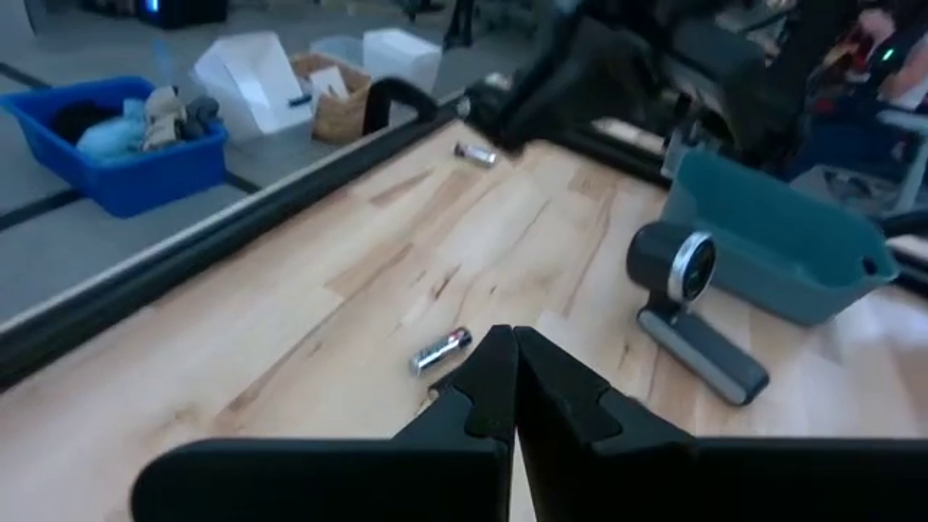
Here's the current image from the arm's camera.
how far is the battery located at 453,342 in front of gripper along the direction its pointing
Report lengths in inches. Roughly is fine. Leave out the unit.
8
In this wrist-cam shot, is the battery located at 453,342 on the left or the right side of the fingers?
left
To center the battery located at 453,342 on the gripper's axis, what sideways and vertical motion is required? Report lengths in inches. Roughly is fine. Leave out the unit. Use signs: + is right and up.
(-1, -4)
